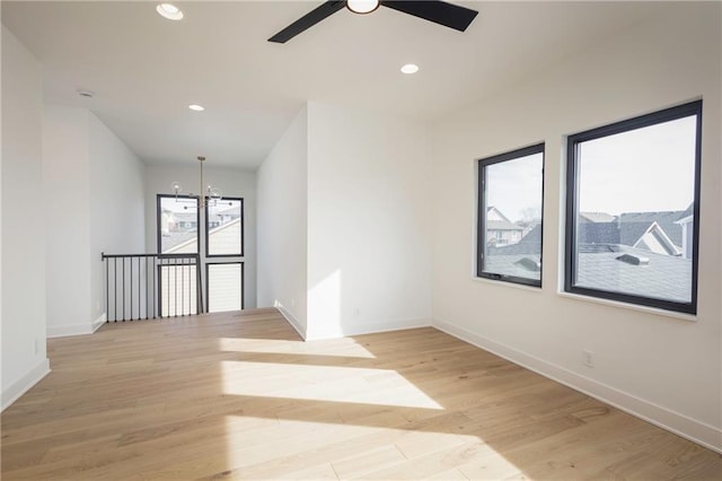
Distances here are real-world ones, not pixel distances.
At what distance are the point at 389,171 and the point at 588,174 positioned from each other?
90.0 inches

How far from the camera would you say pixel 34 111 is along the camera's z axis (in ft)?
9.72

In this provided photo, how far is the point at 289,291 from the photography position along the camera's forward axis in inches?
200

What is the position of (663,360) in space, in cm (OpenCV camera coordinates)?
(206, 82, 230)

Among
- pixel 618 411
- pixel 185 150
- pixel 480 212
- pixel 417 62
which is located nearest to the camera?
pixel 618 411

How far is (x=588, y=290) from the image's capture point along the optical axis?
9.34ft

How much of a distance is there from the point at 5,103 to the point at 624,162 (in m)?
4.77

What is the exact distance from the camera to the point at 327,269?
4.21 meters

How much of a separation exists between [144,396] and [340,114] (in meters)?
3.51

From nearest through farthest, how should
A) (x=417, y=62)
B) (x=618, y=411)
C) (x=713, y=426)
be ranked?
(x=713, y=426)
(x=618, y=411)
(x=417, y=62)

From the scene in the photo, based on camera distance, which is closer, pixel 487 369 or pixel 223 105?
pixel 487 369

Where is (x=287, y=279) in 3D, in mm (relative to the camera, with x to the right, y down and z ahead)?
(-1143, 602, 5223)

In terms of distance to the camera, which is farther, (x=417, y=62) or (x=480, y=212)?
(x=480, y=212)

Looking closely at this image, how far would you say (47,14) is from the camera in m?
2.39

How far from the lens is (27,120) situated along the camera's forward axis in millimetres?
2846

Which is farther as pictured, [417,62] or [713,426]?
[417,62]

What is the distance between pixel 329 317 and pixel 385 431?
2090 mm

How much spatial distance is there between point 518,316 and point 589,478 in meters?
1.74

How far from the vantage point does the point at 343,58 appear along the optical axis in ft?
9.85

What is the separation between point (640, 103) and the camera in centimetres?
243

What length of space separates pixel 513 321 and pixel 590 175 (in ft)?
5.11

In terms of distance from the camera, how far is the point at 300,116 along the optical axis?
437 cm

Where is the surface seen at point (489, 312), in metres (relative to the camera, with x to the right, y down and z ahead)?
(1.44, 0.81, 3.80)
